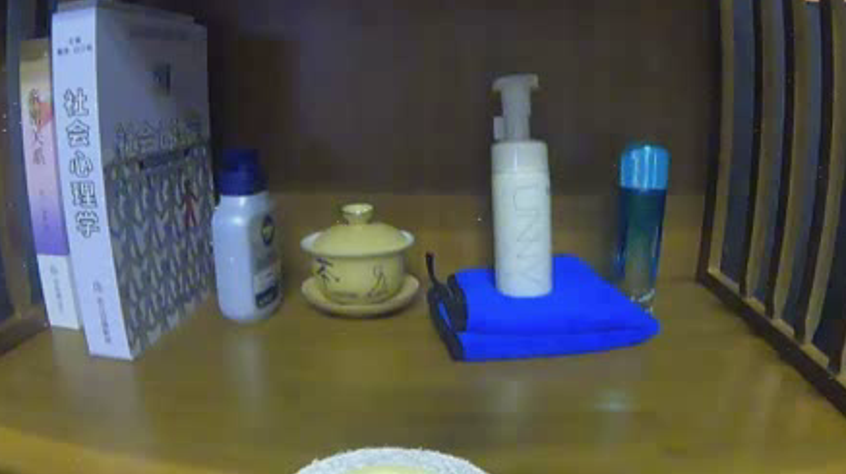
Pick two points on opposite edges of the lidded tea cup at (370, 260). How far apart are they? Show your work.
Real span: about 7.2 cm
Opposite edges: (306, 260), (409, 260)
Span in pixels = 409 - 306 = 103 px
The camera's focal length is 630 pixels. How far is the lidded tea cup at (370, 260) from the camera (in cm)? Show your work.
Depth = focal length * real span / span in pixels = 630 * 7.2 / 103 = 44.0 cm
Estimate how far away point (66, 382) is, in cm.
34.4
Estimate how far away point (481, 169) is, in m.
0.53
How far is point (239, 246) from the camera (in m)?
0.43
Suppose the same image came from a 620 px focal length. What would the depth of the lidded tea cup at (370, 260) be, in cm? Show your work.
Depth = focal length * real span / span in pixels = 620 * 7.2 / 103 = 43.3 cm
